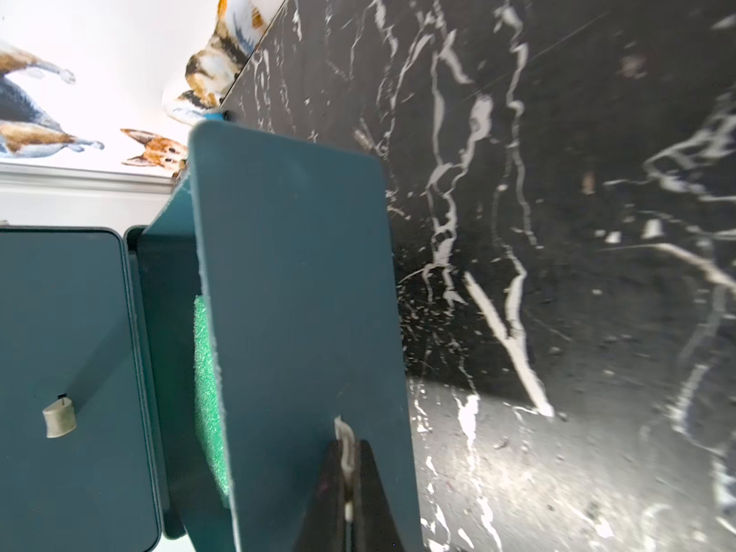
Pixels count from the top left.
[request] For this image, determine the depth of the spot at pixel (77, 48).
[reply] About 36 cm
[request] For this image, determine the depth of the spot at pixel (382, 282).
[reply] About 11 cm
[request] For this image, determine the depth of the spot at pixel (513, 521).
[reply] About 18 cm
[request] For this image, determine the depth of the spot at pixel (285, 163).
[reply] About 9 cm
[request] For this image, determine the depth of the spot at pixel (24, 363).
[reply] About 15 cm
